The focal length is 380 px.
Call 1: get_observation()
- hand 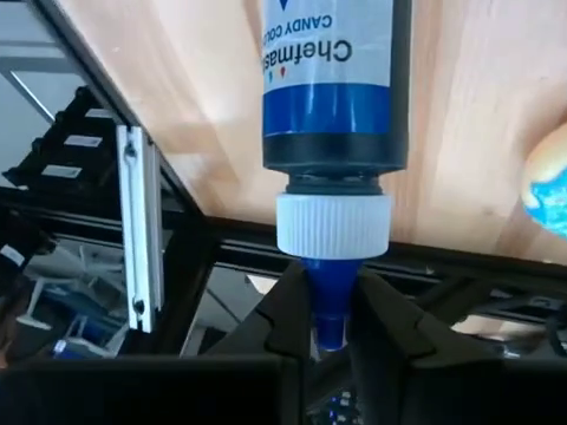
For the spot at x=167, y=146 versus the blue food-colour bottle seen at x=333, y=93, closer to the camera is the blue food-colour bottle seen at x=333, y=93.
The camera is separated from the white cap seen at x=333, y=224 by 0.086 metres.
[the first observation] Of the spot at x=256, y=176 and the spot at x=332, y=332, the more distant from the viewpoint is the spot at x=256, y=176.
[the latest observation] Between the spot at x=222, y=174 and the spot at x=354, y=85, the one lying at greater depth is the spot at x=222, y=174.
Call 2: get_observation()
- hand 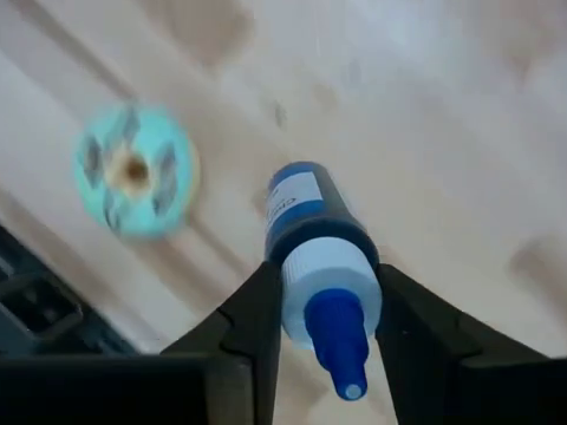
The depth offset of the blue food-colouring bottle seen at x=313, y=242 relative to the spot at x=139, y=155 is -0.138 metres.
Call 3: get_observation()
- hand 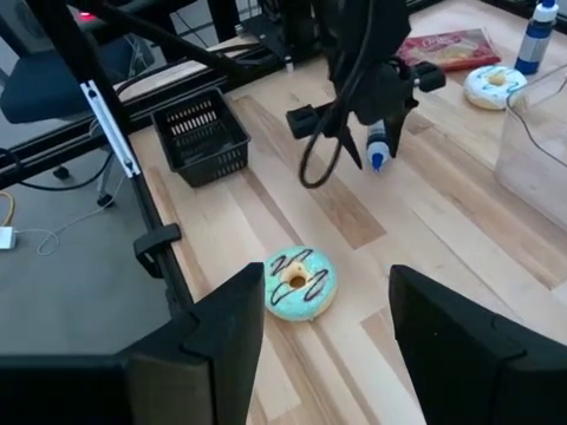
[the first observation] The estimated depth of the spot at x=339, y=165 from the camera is 0.082 metres.
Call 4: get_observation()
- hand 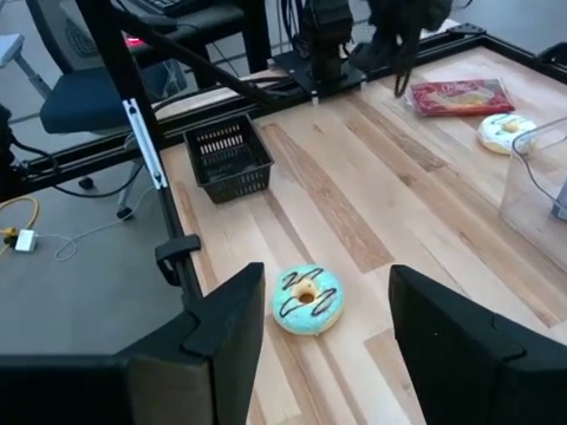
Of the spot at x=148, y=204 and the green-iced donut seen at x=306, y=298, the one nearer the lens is the green-iced donut seen at x=306, y=298.
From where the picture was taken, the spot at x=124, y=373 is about 0.035 metres away.
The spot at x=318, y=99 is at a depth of 0.750 metres.
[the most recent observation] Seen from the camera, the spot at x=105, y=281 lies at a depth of 1.702 metres.
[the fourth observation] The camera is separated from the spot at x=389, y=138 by 0.646 metres.
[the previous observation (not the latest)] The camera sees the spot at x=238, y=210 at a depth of 0.511 metres.
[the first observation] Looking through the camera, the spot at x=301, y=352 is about 0.066 metres away.
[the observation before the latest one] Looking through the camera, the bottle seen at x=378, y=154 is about 0.494 metres away.
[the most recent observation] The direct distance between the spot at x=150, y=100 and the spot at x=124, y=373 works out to 0.683 metres.
